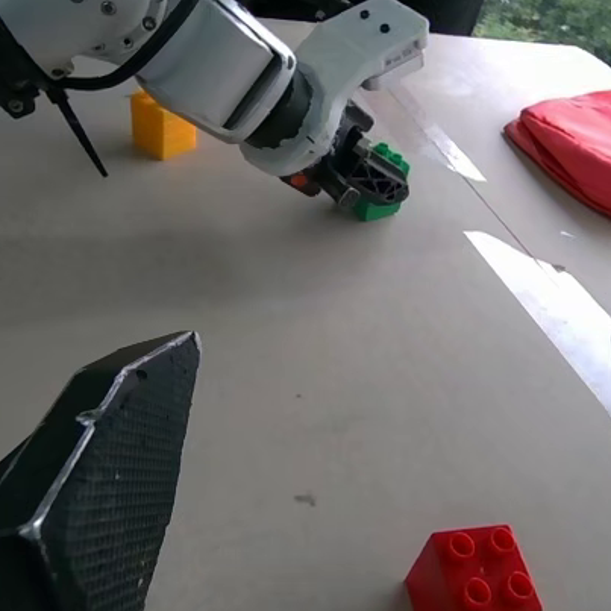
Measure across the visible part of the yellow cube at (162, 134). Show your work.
Real size ≈ 4.3 cm
Edge pixels: (130, 112), (185, 149)
Apparent size = √((185 - 130)² + (149 - 112)²) = 66 px
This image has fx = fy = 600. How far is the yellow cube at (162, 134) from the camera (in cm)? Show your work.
Depth = focal length · real size / apparent size = 600 · 4.3 / 66 = 39.1 cm
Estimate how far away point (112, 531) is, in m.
0.068
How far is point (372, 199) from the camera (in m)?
0.393
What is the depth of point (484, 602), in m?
0.192
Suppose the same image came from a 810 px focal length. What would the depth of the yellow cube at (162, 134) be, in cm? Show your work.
Depth = focal length · real size / apparent size = 810 · 4.3 / 66 = 52.8 cm
